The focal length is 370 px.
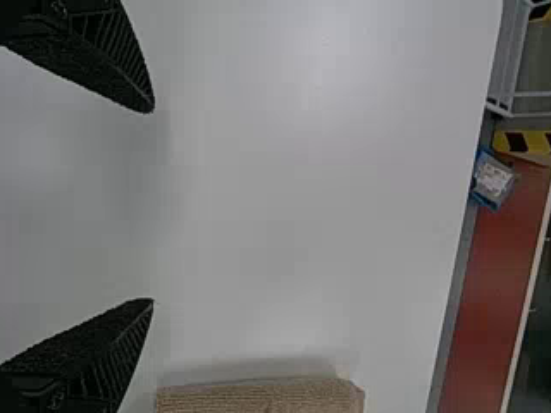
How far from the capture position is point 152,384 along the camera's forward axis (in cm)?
24.3

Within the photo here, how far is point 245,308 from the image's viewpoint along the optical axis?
270mm

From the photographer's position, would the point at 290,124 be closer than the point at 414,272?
Yes

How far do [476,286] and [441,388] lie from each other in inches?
23.26

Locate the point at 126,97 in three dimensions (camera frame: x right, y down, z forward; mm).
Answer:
(-66, -49, 171)

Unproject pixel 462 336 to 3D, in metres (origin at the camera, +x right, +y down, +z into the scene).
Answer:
(1.048, 0.730, 2.015)

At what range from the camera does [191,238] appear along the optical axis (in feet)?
0.788

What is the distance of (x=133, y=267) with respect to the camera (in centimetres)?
22.5

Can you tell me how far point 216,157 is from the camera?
9.43 inches

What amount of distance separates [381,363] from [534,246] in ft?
8.373

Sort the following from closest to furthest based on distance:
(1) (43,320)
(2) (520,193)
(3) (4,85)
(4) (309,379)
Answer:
(3) (4,85) < (1) (43,320) < (4) (309,379) < (2) (520,193)

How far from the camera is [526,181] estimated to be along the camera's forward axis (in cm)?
213.5

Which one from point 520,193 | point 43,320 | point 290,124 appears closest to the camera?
point 43,320

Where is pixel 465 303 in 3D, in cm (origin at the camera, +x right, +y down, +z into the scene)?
(104.5, 53.5, 197.2)

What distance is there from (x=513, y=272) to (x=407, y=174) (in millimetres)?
2390

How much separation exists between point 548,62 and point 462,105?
5.860 ft

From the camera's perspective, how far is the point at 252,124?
24.8 cm

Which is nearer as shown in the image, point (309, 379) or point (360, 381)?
point (309, 379)

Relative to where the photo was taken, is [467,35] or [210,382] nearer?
[210,382]

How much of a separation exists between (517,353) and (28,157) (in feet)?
10.079

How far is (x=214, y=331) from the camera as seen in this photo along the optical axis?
10.23 inches

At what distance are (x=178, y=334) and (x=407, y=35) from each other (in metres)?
0.292

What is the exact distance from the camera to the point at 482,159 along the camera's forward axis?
1.698 m
